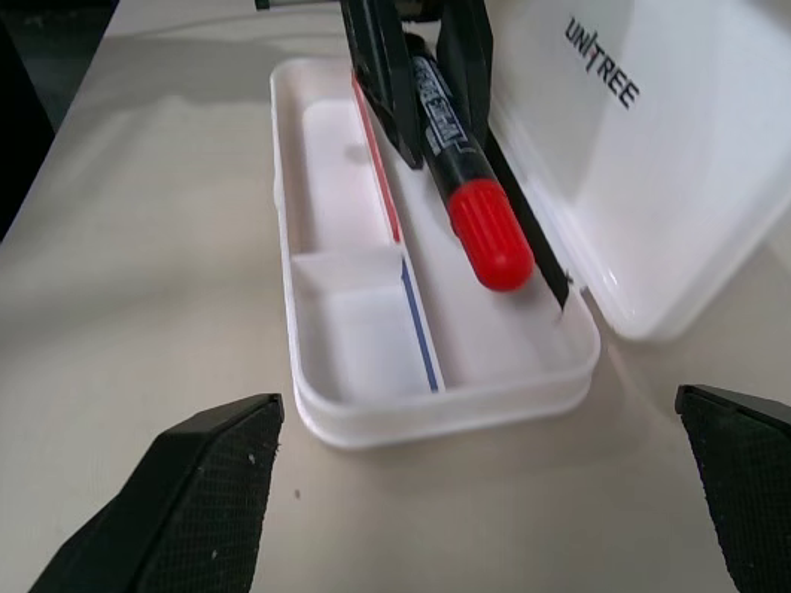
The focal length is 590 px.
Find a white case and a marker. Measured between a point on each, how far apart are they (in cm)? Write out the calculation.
White case: pixel (405, 312), depth ≈ 20.1 cm
Marker: pixel (484, 224), depth ≈ 17.3 cm
Gap in the image plane ≈ 3.4 cm
Depth gap = 20.1 − 17.3 = 2.8 cm
Straight-line distance = √(gap in the image plane² + depth gap²) = √(3.4² + 2.8²) = 4.4 cm
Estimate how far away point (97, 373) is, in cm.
18.4
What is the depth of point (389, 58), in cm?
17.9
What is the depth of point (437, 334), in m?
0.20
